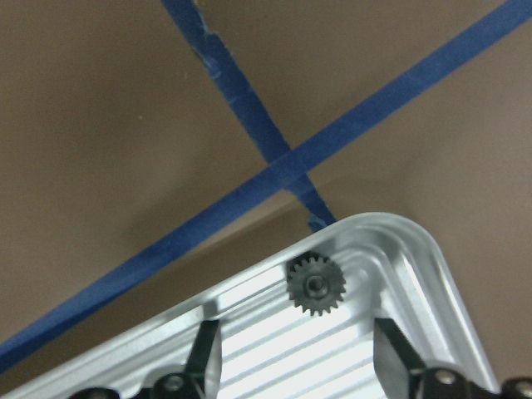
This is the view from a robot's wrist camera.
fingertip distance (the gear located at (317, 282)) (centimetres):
3
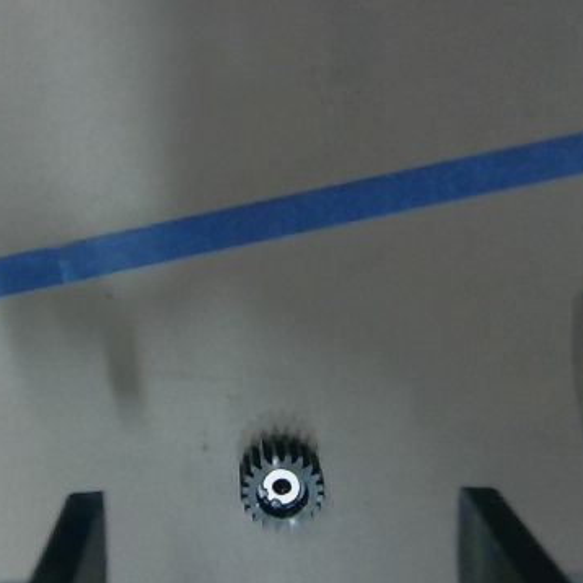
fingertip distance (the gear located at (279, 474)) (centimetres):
3
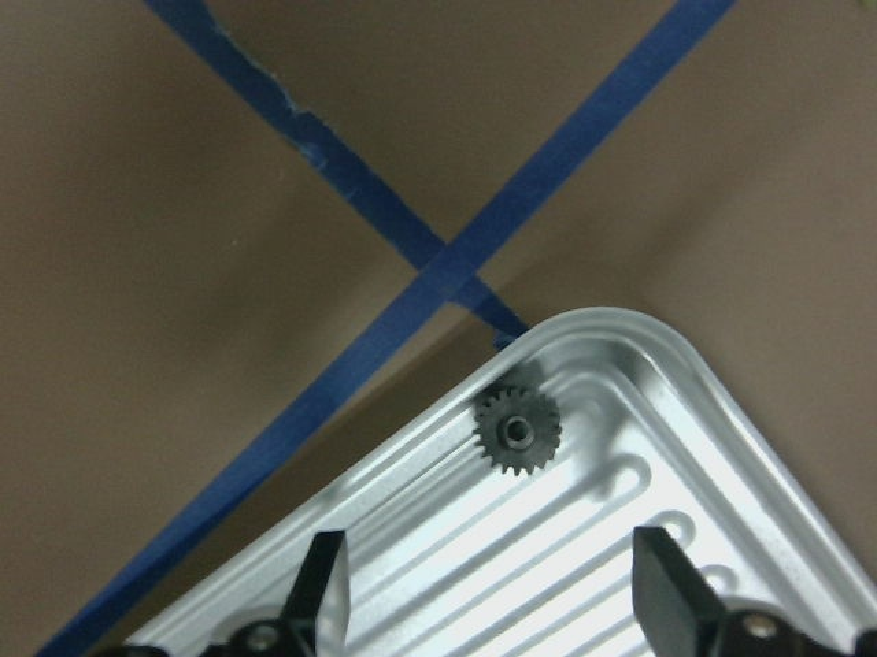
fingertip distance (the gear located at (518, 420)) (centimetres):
4
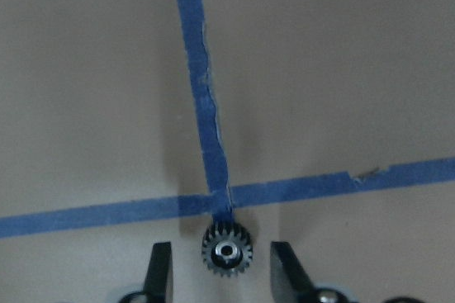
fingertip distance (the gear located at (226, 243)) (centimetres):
1
